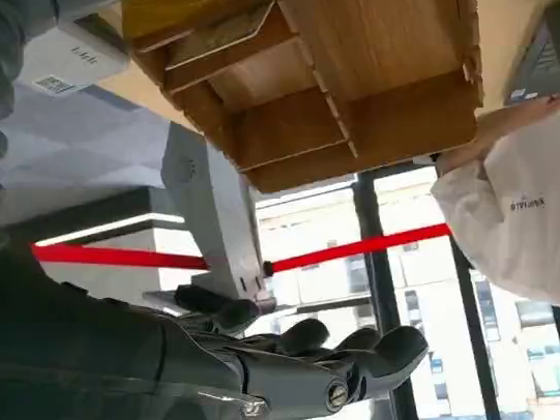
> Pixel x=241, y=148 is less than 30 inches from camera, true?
yes
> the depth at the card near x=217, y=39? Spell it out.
ten inches
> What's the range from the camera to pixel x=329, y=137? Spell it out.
fourteen inches
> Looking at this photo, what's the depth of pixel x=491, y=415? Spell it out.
one hundred nineteen inches
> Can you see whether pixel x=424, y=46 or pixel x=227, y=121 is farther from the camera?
pixel x=227, y=121
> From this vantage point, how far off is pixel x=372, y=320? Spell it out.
one hundred thirty-nine inches
